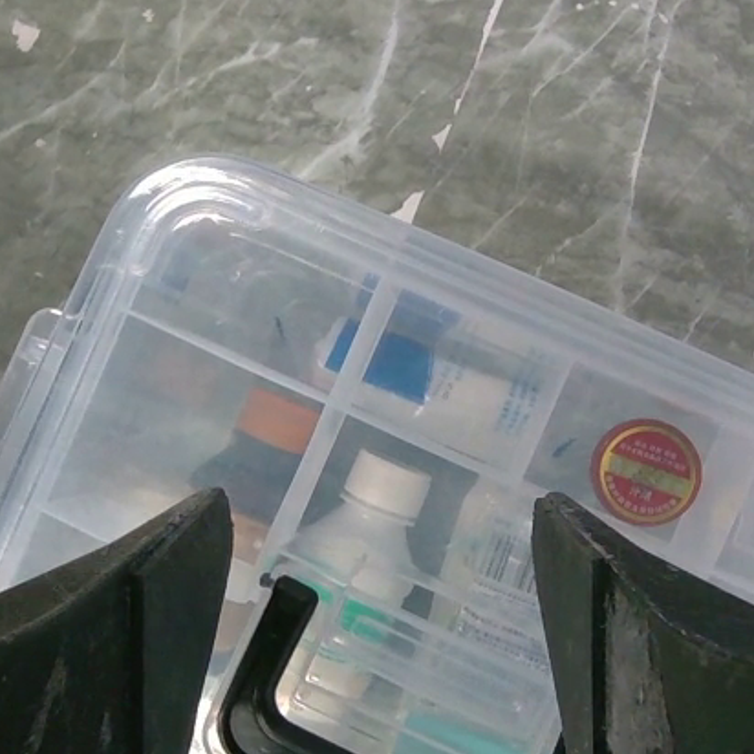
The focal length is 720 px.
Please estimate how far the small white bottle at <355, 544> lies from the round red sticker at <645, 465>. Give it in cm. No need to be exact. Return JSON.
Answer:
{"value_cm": 7}
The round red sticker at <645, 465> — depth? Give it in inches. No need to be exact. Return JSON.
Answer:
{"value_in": 6}
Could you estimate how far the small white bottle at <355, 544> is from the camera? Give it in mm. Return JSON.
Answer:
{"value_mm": 157}
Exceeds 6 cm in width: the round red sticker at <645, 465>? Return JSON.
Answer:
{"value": false}
